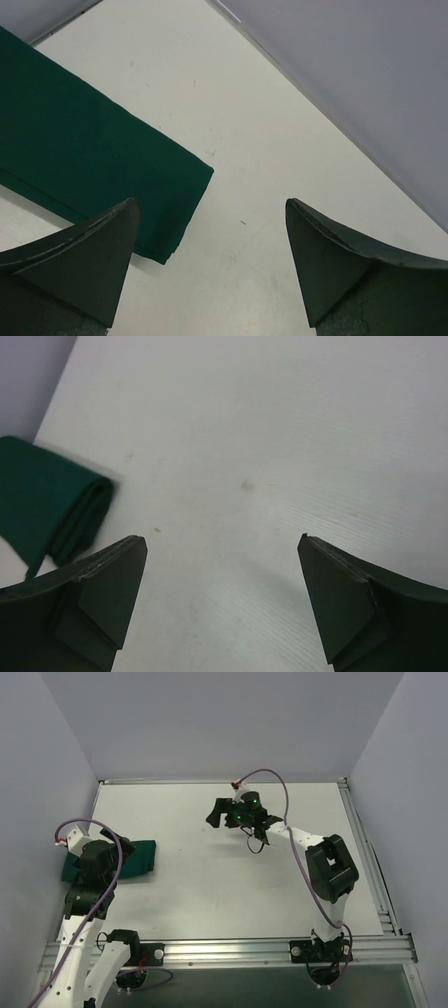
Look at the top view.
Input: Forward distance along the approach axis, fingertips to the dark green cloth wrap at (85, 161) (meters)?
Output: 0.138 m.
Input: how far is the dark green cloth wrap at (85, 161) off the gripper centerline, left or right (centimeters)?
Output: 16.6 cm left.
